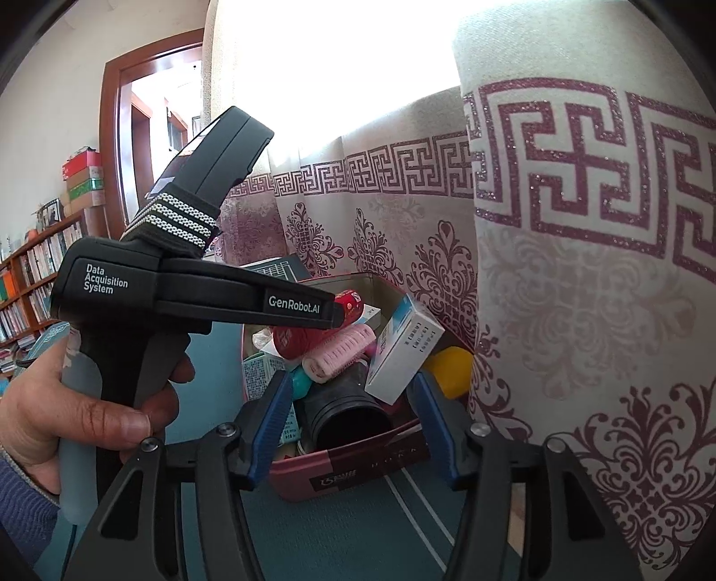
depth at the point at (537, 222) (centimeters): 6.8
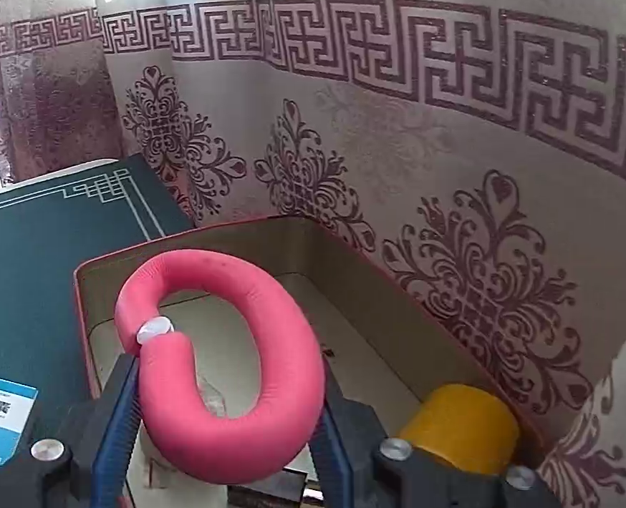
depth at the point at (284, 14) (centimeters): 24.5
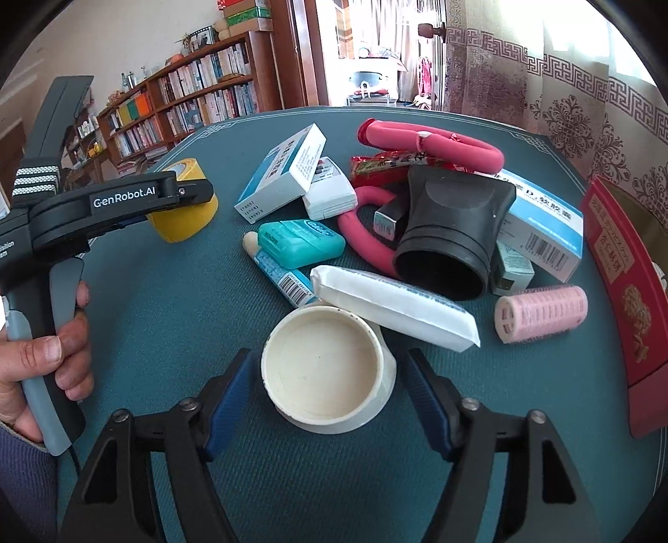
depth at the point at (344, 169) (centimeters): 25.4
